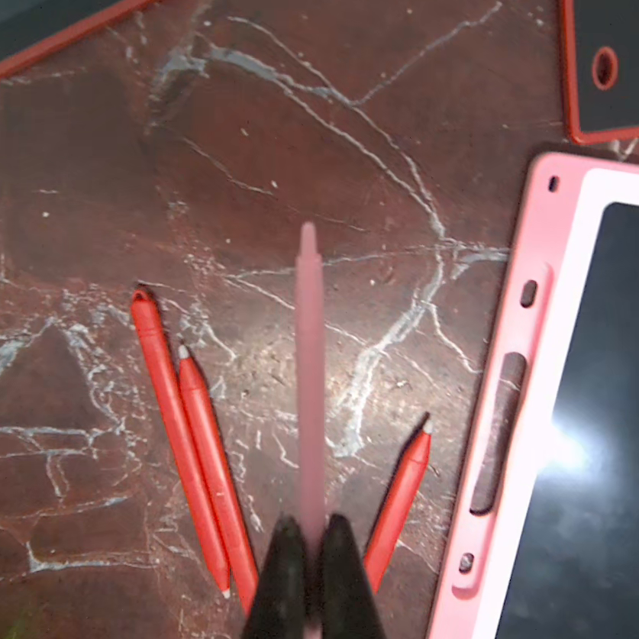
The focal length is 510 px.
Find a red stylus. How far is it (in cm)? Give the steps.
Location: (146, 312)
Opposite edges: (138, 289), (228, 593)
Size in the image = √((228 - 138)² + (593 - 289)²) = 317 px
Real size ≈ 11.5 cm
Depth = focal length · real size / size in the image = 510 · 11.5 / 317 = 18.5 cm
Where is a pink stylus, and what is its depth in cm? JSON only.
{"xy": [309, 506], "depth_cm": 8.8}
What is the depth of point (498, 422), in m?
0.181
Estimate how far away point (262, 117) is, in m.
0.163
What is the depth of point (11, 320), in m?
0.179
